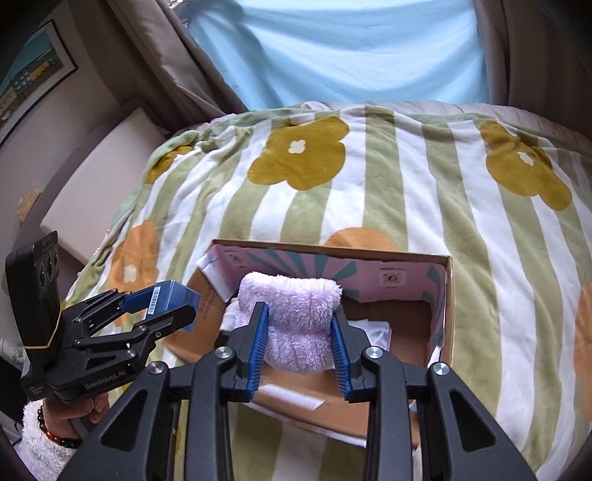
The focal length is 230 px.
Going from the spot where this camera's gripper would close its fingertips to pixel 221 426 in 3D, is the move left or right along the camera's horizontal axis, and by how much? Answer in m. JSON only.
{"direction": "left", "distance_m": 0.022}

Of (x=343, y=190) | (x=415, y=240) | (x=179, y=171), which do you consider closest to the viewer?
(x=415, y=240)

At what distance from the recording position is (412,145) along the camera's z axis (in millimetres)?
384

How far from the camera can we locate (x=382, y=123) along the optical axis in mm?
429

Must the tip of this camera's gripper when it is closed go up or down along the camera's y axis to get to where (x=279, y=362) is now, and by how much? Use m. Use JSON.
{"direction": "down", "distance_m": 0.025}

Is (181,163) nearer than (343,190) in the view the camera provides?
No

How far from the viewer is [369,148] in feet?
1.320

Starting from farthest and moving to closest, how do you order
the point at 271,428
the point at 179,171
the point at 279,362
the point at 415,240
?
the point at 179,171 > the point at 415,240 > the point at 271,428 > the point at 279,362

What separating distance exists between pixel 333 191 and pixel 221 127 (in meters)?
0.447

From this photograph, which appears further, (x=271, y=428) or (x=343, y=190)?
(x=343, y=190)

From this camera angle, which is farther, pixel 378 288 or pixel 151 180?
pixel 151 180

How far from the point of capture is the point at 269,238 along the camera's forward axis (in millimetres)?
360

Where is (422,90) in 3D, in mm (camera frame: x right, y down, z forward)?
(419, -536, 504)

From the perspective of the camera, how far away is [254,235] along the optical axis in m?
0.374

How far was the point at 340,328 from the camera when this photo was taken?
10.4cm

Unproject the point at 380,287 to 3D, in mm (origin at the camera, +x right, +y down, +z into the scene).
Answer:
(97, 37, 241)

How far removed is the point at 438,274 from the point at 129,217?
2.136 ft

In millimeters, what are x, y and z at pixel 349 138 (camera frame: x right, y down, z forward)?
(118, -247, 426)

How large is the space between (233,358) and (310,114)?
0.572 m

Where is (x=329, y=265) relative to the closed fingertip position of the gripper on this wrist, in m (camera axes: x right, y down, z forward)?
(0.036, -0.025, 0.109)

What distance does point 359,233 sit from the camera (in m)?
0.321

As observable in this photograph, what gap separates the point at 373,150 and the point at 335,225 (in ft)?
0.645

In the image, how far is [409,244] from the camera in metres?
0.292

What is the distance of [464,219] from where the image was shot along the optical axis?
0.891ft

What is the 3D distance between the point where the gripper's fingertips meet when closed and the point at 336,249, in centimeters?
10.5

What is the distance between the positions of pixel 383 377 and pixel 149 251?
1.715 feet

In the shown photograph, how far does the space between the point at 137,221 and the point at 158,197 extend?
0.274 ft
